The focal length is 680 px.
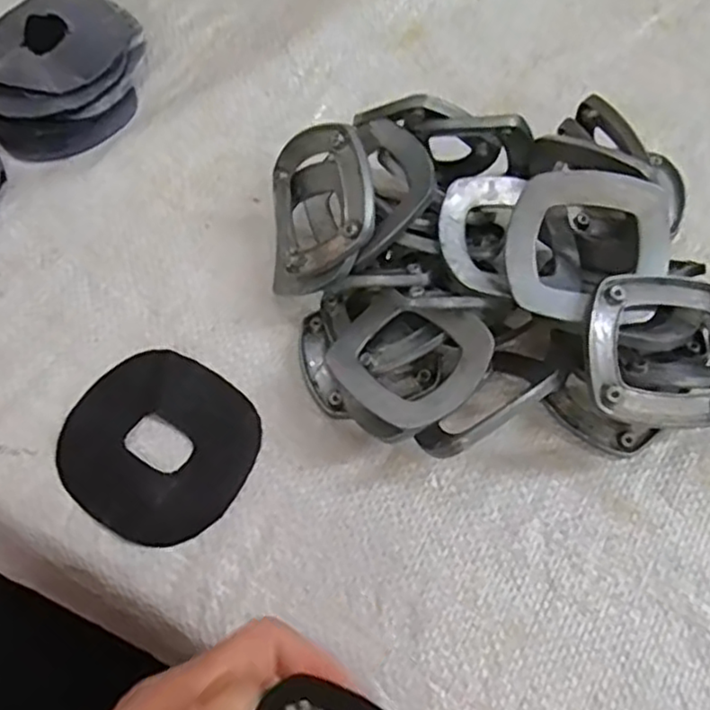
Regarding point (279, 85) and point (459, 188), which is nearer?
point (459, 188)

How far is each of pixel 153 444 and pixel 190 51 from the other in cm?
23.4

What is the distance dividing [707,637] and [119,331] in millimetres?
279

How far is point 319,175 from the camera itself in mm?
305

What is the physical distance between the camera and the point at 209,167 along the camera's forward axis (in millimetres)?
355

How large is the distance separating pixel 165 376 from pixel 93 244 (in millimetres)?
85

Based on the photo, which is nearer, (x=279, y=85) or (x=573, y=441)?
(x=573, y=441)

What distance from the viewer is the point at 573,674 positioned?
25.9 centimetres

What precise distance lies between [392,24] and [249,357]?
0.211 m

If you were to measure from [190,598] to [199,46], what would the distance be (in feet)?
0.986

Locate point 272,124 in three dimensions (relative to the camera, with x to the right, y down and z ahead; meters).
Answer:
(-0.043, -0.122, 0.360)

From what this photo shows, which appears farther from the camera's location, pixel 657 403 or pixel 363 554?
pixel 363 554

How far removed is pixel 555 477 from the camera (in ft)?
0.948

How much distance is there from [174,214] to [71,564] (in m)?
0.172

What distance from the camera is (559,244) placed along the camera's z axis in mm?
294

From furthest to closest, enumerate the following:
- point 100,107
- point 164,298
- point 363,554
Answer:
point 100,107
point 164,298
point 363,554

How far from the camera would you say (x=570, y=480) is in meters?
0.288

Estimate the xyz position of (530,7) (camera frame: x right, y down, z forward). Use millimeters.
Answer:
(103, -203, 399)

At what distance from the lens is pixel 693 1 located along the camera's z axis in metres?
0.397

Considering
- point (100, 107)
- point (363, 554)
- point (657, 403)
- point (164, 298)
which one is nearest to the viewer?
point (657, 403)

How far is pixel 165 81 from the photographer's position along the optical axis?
0.380 m

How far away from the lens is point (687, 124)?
14.30 inches

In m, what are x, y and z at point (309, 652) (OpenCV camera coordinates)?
(-0.014, 0.092, 0.210)
